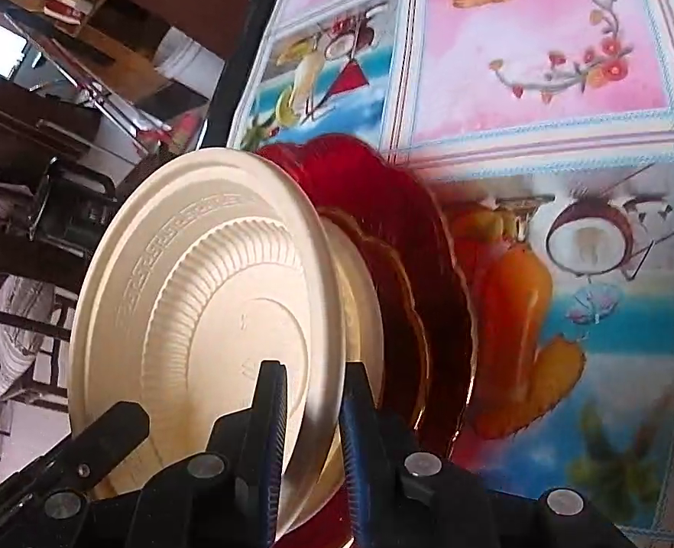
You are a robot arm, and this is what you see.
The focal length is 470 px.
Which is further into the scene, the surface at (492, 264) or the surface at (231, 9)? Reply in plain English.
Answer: Farther: the surface at (231, 9)
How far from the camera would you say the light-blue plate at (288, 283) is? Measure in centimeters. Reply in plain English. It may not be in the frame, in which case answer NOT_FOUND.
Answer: NOT_FOUND
